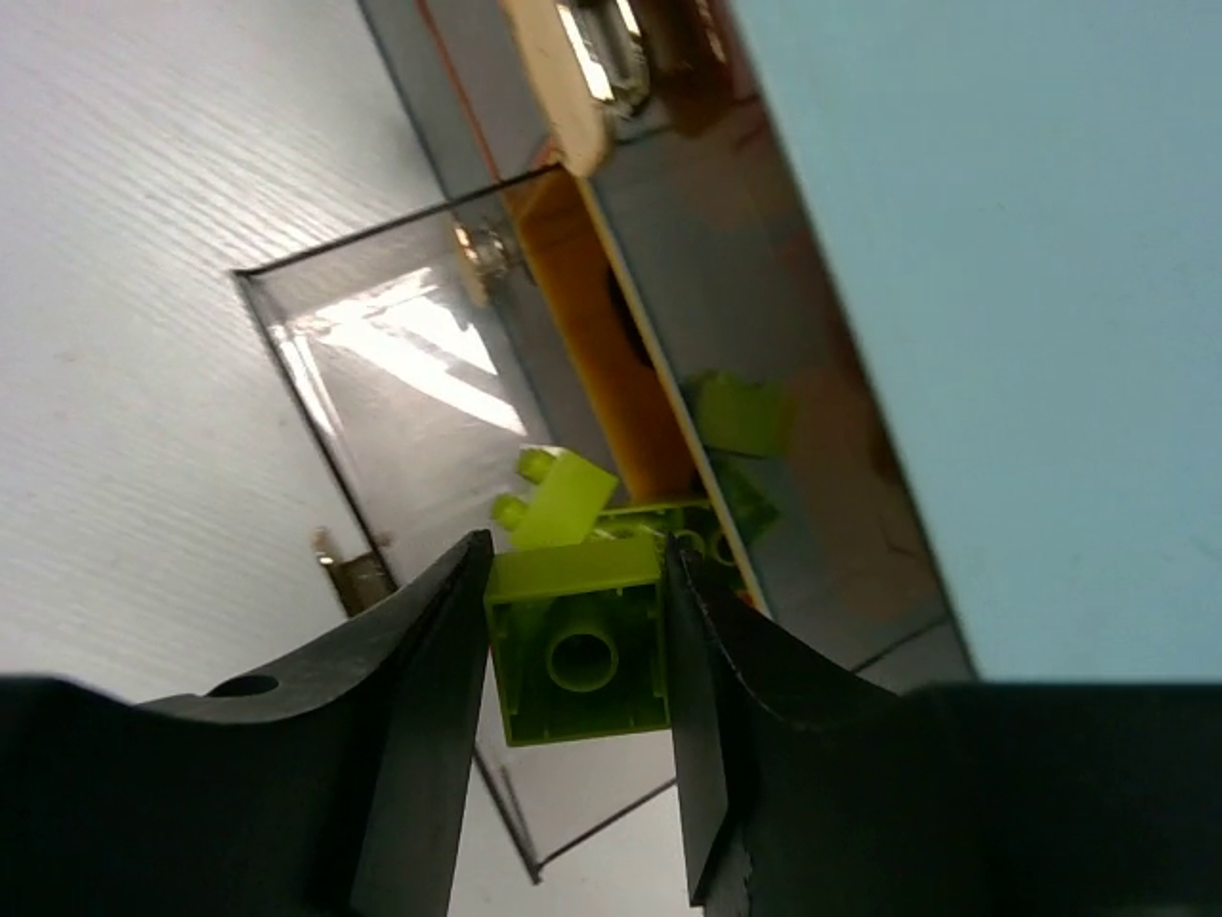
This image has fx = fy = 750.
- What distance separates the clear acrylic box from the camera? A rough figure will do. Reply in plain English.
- It's 12 in away.
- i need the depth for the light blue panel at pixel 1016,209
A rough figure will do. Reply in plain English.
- I'd say 5 in.
